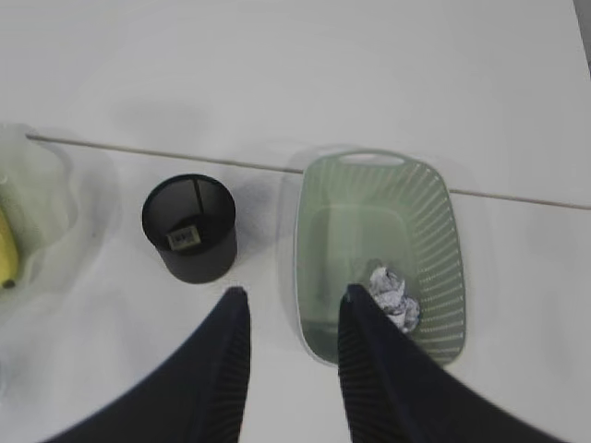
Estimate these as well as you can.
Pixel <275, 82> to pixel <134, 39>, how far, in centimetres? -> 20.4 cm
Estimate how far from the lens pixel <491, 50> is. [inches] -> 26.0 in
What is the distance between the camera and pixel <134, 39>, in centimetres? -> 62.5 cm
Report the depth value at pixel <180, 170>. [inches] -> 21.4 in
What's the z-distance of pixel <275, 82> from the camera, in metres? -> 0.610 m
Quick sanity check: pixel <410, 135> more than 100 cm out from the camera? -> No
